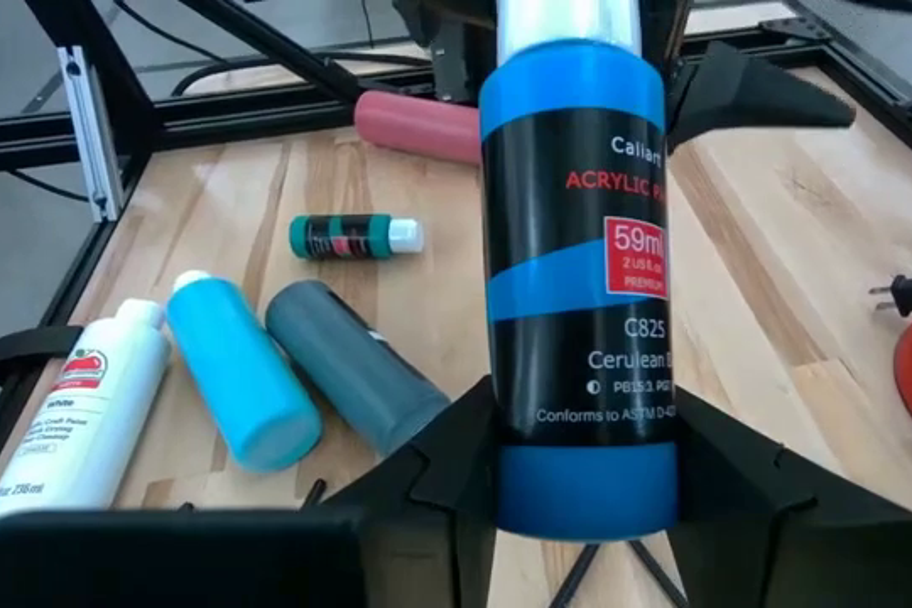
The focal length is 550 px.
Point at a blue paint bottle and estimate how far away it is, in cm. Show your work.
Pixel: (571, 93)
Edges: (487, 272), (668, 266)
Apparent span = √((668 - 487)² + (272 - 266)²) = 181 px
Physical span ≈ 3.0 cm
Depth = focal length × physical span / apparent span = 550 × 3.0 / 181 = 9.1 cm
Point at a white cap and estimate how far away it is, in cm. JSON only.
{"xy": [407, 230], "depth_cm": 42.0}
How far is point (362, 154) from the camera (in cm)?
54.0
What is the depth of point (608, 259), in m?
0.085
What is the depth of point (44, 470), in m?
0.276
